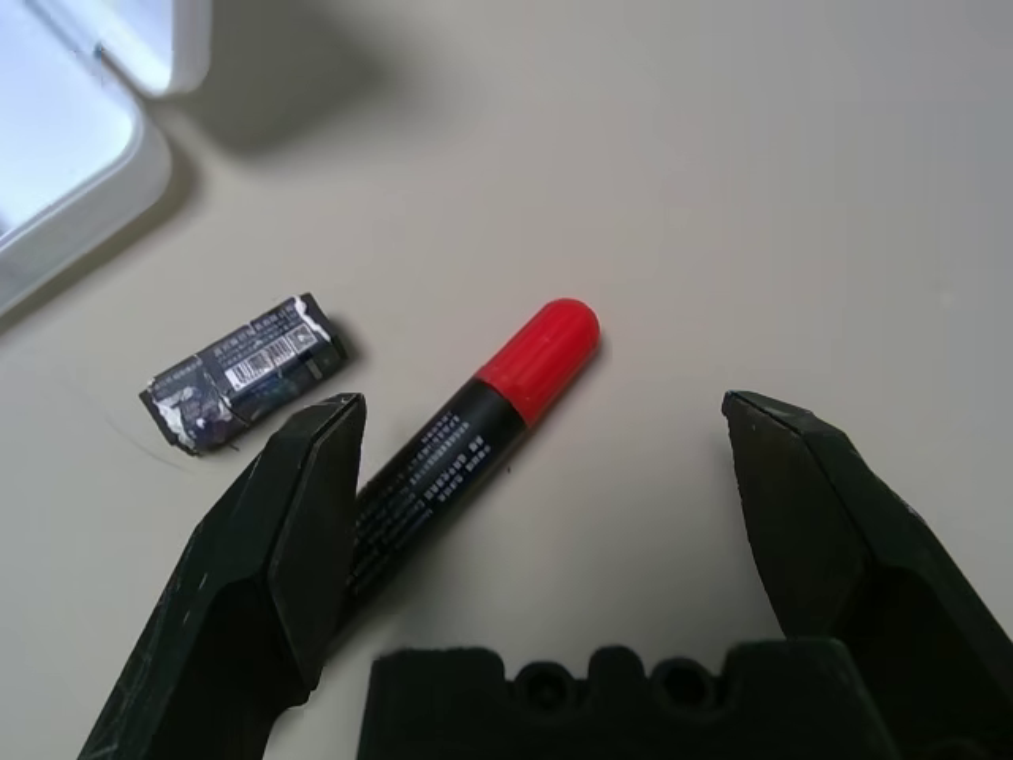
From this photo, how wide is the red cap?
Answer: 0.7 inches.
